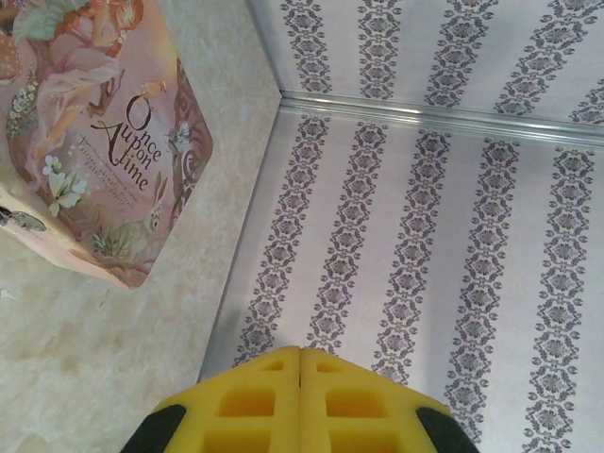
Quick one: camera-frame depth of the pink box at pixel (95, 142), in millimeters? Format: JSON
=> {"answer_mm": 251}
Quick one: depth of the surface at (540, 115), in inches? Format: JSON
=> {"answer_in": 28.6}
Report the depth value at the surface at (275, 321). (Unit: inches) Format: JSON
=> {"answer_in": 29.9}
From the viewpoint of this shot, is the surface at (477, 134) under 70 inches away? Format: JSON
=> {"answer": true}
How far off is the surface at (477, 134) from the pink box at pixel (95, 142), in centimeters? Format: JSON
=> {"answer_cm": 75.6}
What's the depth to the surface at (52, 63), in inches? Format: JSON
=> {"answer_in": 8.2}
